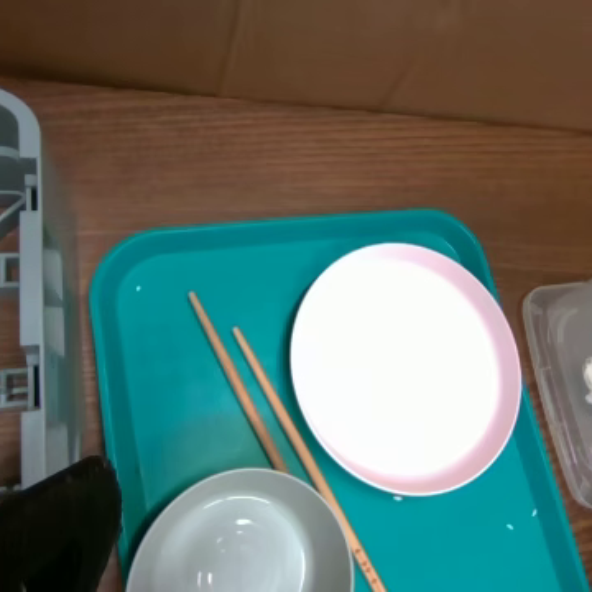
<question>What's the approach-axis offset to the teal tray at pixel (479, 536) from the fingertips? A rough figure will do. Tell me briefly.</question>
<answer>Roughly 202 mm ahead of the tips.</answer>
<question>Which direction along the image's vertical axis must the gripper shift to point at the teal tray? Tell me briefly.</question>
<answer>Shift down, then it points at the teal tray.</answer>
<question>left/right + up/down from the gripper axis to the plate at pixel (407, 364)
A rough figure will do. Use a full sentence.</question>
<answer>It's 26 mm right and 153 mm down in the gripper's frame.</answer>
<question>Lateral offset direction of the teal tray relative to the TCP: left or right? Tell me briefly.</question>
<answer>Pretty sure it's right.</answer>
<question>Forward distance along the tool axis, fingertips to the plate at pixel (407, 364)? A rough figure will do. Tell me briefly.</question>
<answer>It's 273 mm.</answer>
